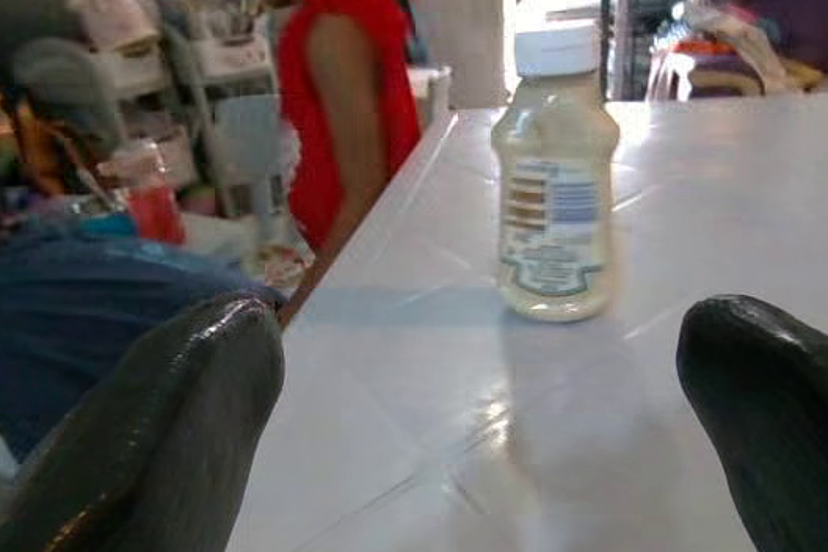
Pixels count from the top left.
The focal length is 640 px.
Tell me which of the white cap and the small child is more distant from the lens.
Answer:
The small child
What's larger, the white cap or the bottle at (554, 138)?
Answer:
The bottle
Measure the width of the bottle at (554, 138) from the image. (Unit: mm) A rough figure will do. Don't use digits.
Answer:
Forty-seven millimetres
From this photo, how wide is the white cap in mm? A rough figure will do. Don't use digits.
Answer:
Twenty millimetres
